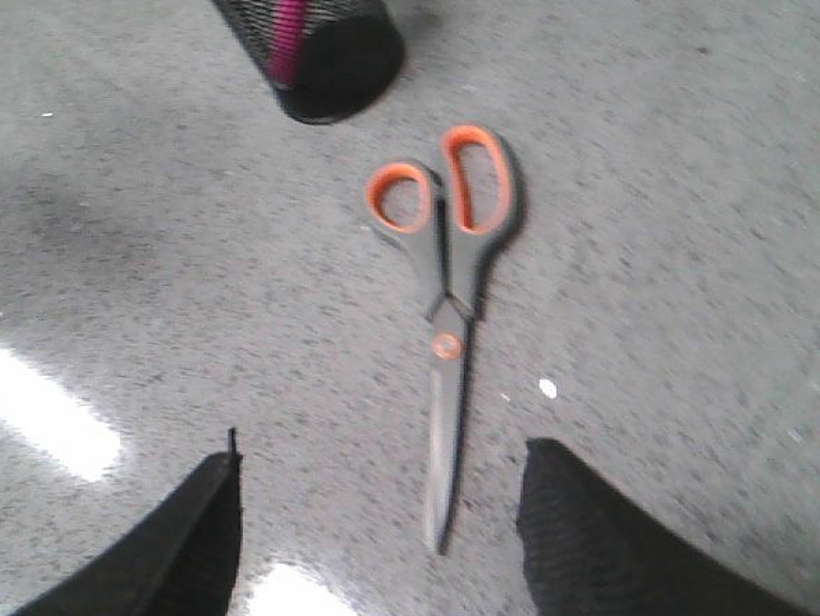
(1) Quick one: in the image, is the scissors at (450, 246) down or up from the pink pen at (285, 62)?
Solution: Down.
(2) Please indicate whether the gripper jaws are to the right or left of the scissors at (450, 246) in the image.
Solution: Left.
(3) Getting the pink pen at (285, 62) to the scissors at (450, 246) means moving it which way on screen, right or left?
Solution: Right.
